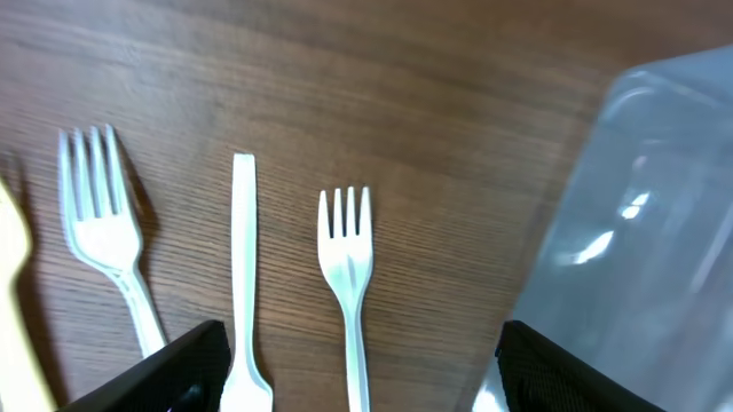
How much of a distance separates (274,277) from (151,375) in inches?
4.77

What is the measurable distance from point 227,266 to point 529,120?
0.17m

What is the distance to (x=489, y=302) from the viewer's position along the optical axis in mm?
208

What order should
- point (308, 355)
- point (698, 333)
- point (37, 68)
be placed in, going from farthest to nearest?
point (698, 333) → point (308, 355) → point (37, 68)

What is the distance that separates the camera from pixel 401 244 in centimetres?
19.2

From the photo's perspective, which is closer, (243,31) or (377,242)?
(243,31)

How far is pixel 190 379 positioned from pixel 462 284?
0.506 feet

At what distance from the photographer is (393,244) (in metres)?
0.19

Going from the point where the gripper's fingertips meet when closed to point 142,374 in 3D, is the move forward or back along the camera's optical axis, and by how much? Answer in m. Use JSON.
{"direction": "back", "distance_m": 0.031}

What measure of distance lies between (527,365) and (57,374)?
21.5 centimetres

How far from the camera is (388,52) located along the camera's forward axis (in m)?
0.17

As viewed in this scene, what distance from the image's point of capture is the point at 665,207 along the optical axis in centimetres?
21.3

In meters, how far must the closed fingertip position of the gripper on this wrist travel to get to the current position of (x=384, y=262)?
0.10

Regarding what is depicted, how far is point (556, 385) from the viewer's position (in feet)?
0.22

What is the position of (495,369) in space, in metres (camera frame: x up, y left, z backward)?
(-0.096, -0.076, -0.219)

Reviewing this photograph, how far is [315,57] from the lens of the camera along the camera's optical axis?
0.17 metres

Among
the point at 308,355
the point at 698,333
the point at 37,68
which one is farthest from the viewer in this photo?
the point at 698,333

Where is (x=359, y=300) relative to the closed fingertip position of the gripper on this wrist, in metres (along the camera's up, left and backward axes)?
(-0.015, 0.003, -0.097)

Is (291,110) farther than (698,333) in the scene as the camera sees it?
No

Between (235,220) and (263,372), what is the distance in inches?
3.33

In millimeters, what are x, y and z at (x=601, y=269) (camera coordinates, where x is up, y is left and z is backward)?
(-36, -137, -215)

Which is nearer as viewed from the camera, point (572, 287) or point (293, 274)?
point (293, 274)

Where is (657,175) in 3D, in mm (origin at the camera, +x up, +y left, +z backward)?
(18, -163, -207)

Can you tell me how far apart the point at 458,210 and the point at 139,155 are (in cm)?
15.3

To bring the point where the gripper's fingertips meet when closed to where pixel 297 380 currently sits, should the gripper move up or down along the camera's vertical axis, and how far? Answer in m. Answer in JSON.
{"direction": "down", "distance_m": 0.060}

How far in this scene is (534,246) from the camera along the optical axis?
0.20 m

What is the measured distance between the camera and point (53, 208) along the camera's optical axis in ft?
0.53
